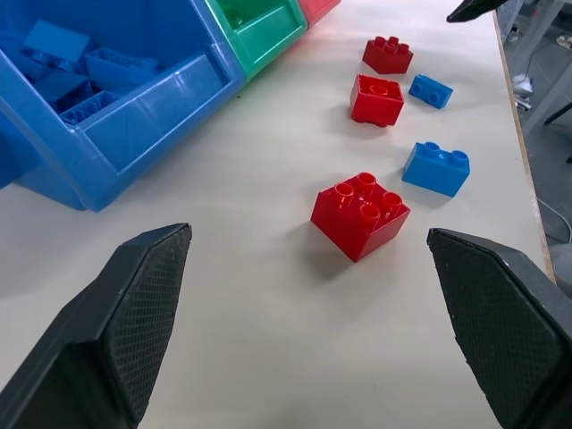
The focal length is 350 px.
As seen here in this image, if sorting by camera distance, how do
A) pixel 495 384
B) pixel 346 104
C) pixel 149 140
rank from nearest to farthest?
pixel 495 384, pixel 149 140, pixel 346 104

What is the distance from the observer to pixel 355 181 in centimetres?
17.2

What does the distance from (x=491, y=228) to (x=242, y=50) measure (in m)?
0.175

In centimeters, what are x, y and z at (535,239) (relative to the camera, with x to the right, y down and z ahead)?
(13.8, 1.3, 19.1)

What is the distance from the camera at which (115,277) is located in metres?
0.068

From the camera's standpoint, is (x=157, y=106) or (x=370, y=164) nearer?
(x=157, y=106)

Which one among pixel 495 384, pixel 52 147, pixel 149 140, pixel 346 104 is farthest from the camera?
pixel 346 104

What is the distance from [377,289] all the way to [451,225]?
0.067 m

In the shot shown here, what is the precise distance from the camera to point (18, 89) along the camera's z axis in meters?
0.110

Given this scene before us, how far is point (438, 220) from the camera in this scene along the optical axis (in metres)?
0.192

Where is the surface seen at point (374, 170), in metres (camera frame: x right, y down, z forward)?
(0.054, -0.028, 0.215)

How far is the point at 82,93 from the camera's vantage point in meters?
0.204

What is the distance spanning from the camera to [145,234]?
8.7cm

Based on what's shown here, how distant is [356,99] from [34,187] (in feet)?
0.632

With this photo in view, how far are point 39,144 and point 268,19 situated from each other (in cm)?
18.7

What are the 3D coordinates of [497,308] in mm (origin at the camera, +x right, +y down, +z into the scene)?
(43, 19, 71)

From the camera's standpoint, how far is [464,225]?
19.1cm

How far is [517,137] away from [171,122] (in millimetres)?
256

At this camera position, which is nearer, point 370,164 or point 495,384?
point 495,384

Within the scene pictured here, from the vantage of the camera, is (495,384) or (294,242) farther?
(294,242)

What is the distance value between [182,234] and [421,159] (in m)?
0.152

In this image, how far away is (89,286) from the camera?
6.6 centimetres

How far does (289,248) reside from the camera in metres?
0.164
